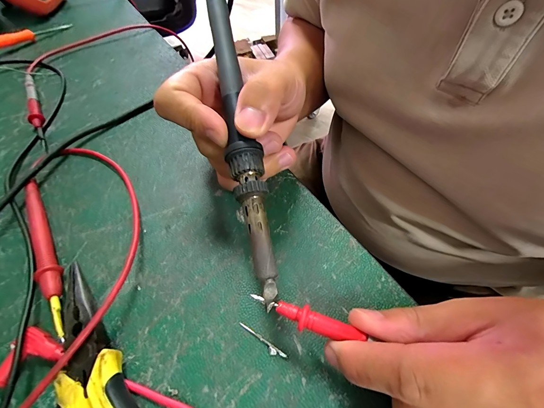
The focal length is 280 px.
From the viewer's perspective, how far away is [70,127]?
27.1 centimetres

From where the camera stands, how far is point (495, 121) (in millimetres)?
171

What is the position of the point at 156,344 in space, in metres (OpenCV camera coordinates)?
(-0.068, 0.083, 0.164)

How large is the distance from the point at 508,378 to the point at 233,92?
0.585ft

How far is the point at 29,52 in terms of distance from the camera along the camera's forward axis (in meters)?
0.358

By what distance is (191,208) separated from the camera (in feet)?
0.703

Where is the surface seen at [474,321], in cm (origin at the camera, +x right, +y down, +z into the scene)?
(9.5, 5.5, 13.0)

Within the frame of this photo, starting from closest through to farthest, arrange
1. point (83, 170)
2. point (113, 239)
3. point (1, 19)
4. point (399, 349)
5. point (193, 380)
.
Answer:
1. point (399, 349)
2. point (193, 380)
3. point (113, 239)
4. point (83, 170)
5. point (1, 19)

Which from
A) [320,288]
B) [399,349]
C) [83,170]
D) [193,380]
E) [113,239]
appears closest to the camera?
[399,349]

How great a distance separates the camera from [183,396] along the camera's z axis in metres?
0.149

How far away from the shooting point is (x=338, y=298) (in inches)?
6.81

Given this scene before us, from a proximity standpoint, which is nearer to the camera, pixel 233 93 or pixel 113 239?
pixel 233 93

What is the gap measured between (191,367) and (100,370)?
0.045 m

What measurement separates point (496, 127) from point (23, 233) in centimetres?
33.7

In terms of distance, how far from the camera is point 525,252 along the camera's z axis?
219 millimetres

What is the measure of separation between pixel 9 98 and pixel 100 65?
101 millimetres

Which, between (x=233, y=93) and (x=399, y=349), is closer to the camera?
(x=399, y=349)

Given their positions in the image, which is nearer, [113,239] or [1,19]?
[113,239]

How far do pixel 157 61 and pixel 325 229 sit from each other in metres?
0.285

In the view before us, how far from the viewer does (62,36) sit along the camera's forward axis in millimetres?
378

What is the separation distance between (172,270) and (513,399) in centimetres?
17.6

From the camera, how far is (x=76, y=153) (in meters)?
0.251

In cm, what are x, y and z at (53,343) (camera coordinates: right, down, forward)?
(-12.7, 8.1, 16.1)
